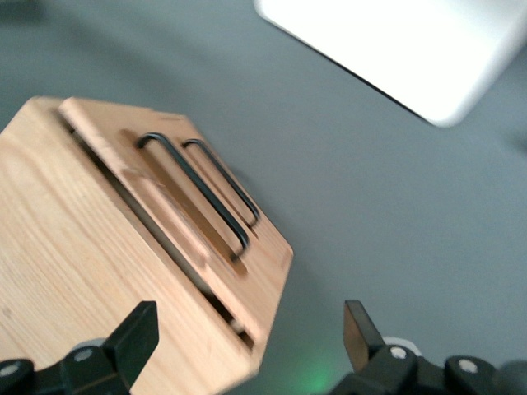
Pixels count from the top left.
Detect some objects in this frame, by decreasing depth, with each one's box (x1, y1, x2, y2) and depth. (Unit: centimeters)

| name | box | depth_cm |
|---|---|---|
| silver laptop | [255, 0, 527, 127] | 51.7 |
| wooden drawer box | [0, 97, 292, 395] | 26.2 |

